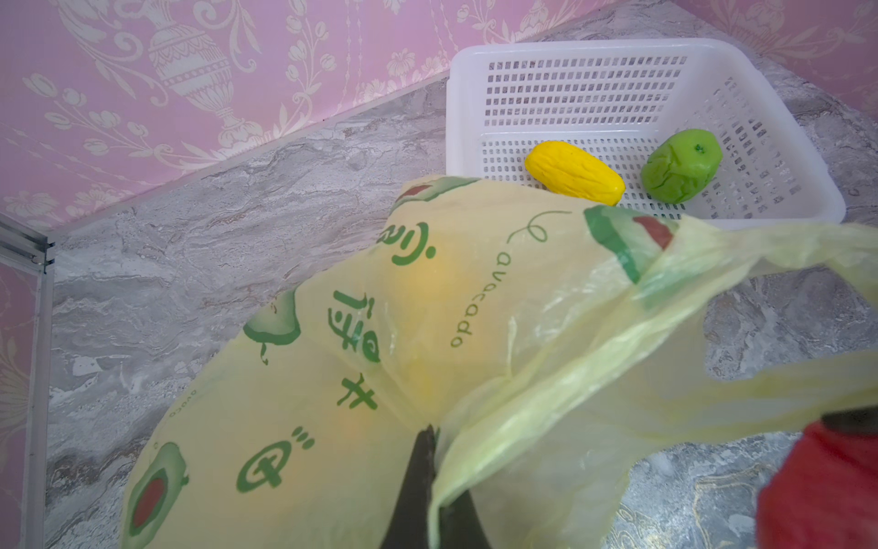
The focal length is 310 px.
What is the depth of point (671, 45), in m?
0.381
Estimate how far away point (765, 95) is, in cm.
33.0
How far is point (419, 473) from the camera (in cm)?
7.4
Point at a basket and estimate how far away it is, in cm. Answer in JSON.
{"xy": [608, 96], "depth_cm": 42.6}
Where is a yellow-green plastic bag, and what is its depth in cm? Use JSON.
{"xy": [586, 279], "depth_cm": 8.2}
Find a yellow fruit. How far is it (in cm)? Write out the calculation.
Position in the image: (562, 166)
Edges: (531, 152), (621, 197)
Size in the image = √((621 - 531)² + (197 - 152)²) = 101 px
True size ≈ 11.8 cm
Distance = focal length × true size / size in the image = 310 × 11.8 / 101 = 36.2 cm
